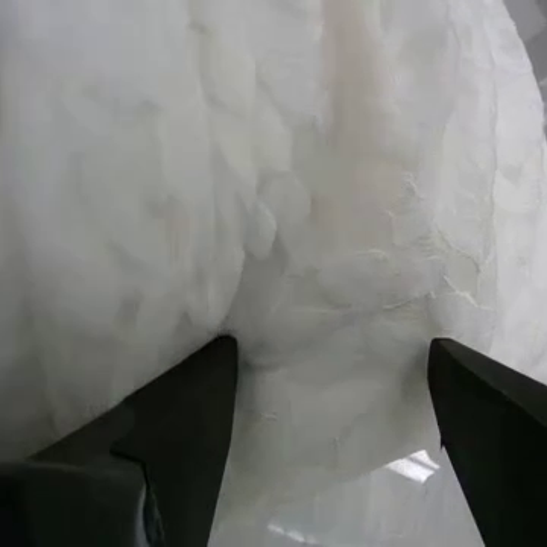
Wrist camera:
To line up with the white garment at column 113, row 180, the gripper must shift left.
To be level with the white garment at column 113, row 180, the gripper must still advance 6 mm.
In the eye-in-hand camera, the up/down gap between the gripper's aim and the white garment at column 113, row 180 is 40 mm up.
